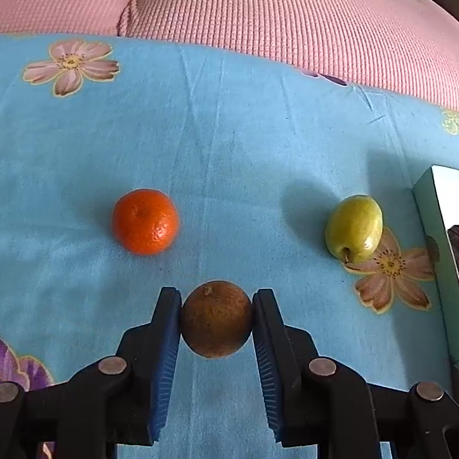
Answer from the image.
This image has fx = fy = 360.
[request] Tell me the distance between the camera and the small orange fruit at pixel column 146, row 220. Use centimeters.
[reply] 19.8
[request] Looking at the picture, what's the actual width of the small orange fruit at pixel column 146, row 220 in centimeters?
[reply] 3.9
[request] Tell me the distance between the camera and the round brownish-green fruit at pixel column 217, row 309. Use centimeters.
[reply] 11.1
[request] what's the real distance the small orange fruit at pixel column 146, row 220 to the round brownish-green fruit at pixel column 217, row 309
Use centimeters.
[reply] 9.8
